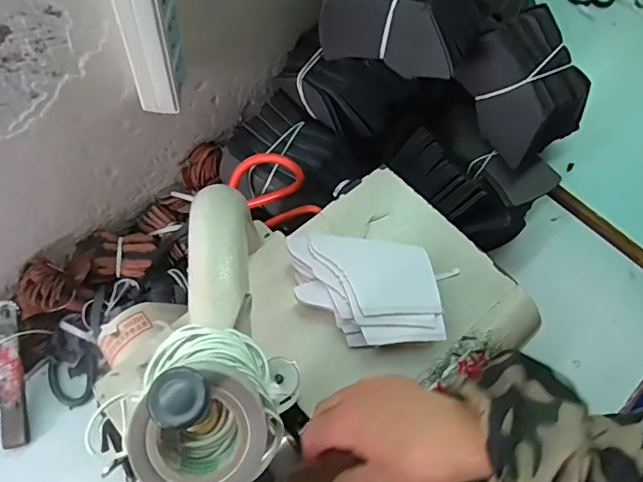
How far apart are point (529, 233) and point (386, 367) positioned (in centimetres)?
32.3

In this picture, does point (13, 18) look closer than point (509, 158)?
Yes

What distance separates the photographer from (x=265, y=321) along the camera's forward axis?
430 mm

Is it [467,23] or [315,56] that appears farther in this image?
[315,56]

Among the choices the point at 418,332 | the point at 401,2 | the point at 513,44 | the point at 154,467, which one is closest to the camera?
the point at 154,467

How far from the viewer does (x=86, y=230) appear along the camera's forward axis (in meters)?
0.563

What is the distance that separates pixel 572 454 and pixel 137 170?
19.21 inches

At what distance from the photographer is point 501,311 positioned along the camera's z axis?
442 millimetres

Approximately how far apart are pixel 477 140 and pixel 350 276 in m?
0.267

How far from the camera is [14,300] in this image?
1.724 feet

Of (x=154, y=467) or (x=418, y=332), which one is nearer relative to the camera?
(x=154, y=467)

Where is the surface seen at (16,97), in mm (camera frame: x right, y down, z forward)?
(-244, -114, 396)

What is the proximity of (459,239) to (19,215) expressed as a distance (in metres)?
0.425

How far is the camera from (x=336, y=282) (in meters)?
0.421

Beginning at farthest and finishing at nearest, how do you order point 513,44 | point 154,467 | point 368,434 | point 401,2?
point 513,44
point 401,2
point 368,434
point 154,467

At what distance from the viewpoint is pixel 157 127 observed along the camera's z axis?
528mm

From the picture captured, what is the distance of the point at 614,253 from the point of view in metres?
0.635

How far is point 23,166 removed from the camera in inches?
17.53

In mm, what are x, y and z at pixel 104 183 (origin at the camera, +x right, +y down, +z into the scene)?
(-235, -62, 536)

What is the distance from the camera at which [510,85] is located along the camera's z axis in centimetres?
52.8

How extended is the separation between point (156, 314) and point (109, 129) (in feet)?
0.631

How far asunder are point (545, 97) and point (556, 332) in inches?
10.58

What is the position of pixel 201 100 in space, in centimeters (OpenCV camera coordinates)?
(-13.1, -15.5, 54.4)
